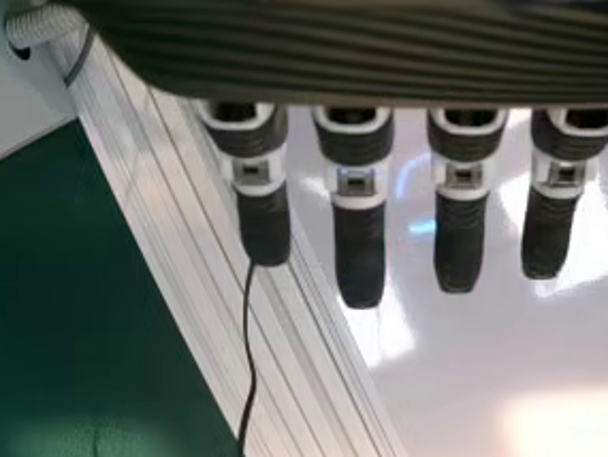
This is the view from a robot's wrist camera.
1. If I'm looking through this camera, how far away is pixel (x=549, y=344) (centimetres)?
43.4
2. Tell me the distance from the camera to pixel (x=5, y=167). Use centimetres.
46.6
3. Give me the direct distance from pixel (x=299, y=280) to pixel (x=73, y=451). Use centimetres.
19.5
4. In the actual world, pixel (x=52, y=180) is how far from pixel (x=549, y=344) (centimetres)?
28.9
5. So how far away from us is pixel (x=414, y=171) in this picture (centimetres)?
43.0
6. So is pixel (x=73, y=364) further from the camera than 100 cm, would you say? Yes or no?
No.
